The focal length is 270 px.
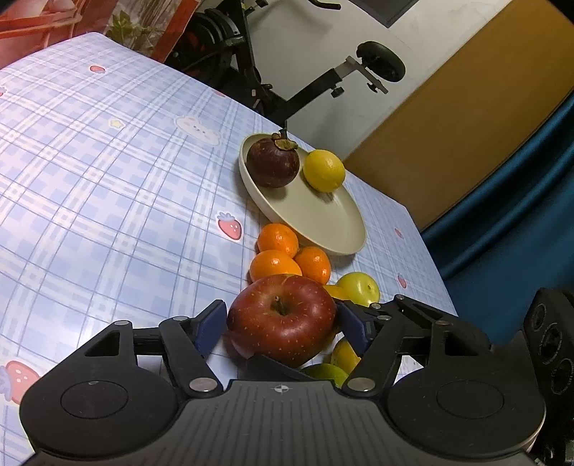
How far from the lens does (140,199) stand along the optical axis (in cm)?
16.8

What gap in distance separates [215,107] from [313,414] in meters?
0.38

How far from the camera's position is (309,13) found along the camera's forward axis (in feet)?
3.09

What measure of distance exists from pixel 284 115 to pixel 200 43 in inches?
20.28

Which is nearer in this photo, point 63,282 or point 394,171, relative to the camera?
point 63,282

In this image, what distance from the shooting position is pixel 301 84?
3.802 feet

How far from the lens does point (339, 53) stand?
102.6cm

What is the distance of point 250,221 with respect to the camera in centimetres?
23.0

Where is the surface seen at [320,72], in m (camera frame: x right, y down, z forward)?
(0.185, -0.824, 1.102)

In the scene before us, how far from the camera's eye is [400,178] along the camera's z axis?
68.4 centimetres

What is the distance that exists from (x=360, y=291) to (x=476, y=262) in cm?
55.7

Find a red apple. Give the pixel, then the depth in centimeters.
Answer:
(282, 323), 11.9 centimeters

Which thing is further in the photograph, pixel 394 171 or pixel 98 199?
pixel 394 171

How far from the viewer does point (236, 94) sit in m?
1.01

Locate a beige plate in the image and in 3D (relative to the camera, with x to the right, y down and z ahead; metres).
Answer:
[323,222], at (0.046, -0.022, 0.303)

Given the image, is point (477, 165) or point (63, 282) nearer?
point (63, 282)

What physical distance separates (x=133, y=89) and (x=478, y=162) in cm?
79.1

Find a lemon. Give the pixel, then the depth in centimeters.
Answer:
(325, 170), 33.6 centimeters

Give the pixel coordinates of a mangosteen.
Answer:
[273,163]

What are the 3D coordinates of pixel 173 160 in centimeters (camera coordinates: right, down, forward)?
(-9.6, -7.2, 21.4)

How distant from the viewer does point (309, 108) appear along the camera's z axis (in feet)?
3.99

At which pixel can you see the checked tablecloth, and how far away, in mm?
(108, 179), 158 mm
